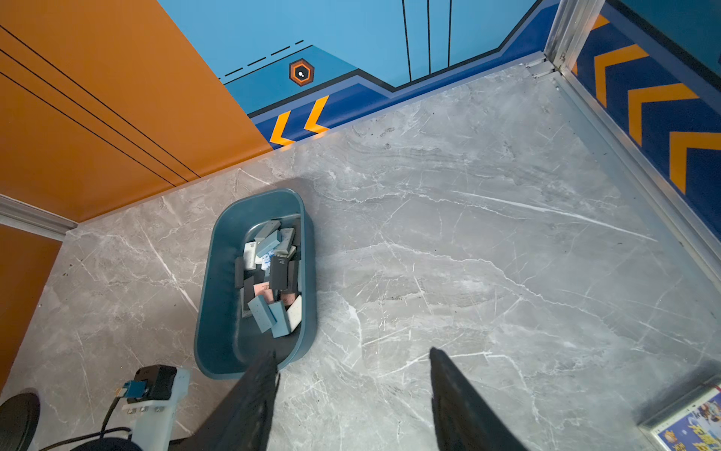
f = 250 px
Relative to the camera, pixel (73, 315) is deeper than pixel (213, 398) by 5.9 inches.
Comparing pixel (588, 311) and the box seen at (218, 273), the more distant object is the box seen at (218, 273).
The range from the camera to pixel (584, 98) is 17.1 inches.
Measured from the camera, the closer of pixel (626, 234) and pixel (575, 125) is pixel (626, 234).
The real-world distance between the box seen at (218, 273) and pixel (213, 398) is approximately 6.6 inches.
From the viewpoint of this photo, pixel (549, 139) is 15.0 inches away.
